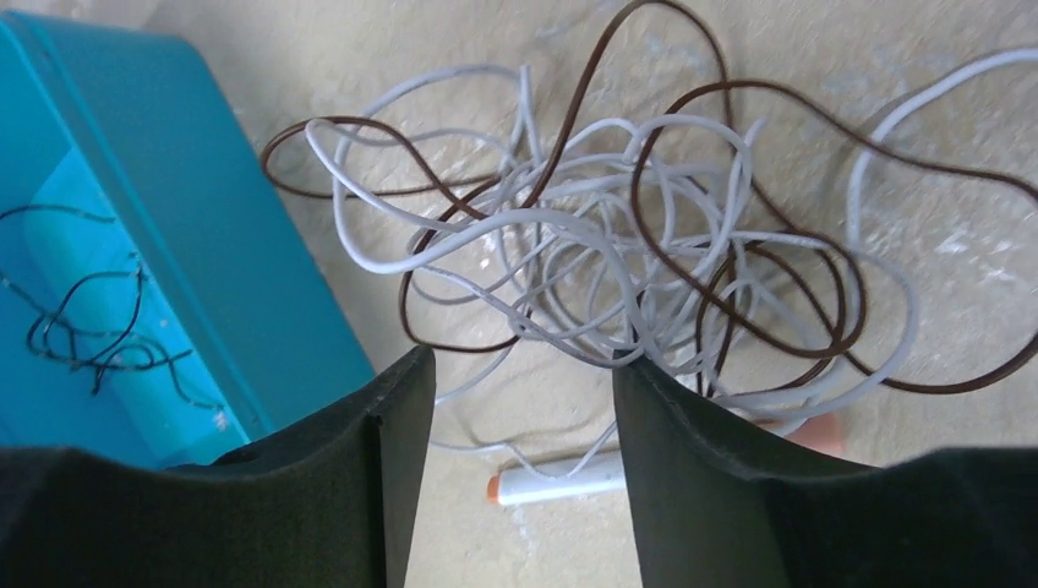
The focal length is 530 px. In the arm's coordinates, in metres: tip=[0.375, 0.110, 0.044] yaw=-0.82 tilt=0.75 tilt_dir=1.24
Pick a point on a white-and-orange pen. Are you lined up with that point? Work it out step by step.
White-and-orange pen: at (563, 480)
Going straight down, the gripper lands at: (561, 327)
Error right in the picture ≈ 0.001 m
Error up in the picture ≈ -0.057 m
Picture right, in the arm's axes = (cos(yaw), sin(yaw)) = (cos(-0.82), sin(-0.82)) = (0.682, -0.731)
Picture up, in the arm's axes = (-sin(yaw), cos(yaw)) = (0.731, 0.682)
Move = error right × picture right + error up × picture up = 0.001 × (0.682, -0.731) + (-0.057) × (0.731, 0.682) = (-0.041, -0.040) m
Target = tip + move = (0.375, 0.110) + (-0.041, -0.040) = (0.334, 0.070) m
Length of the move = √((-0.041)² + (-0.040)²) = 0.057 m
Lined up (within 0.02 m)? 0.057 ≥ 0.02, so no
